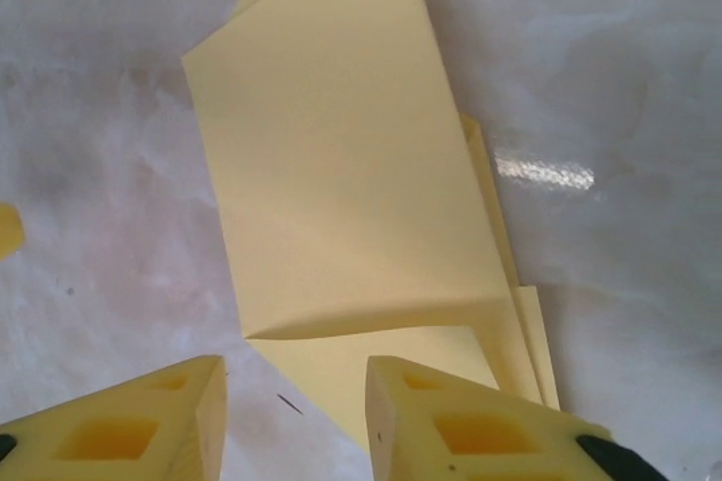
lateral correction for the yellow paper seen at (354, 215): Right: 1.6cm.
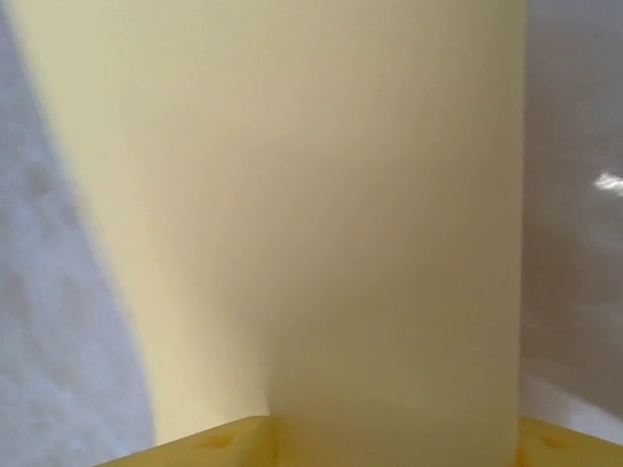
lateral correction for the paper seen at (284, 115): Left: 2.0cm.
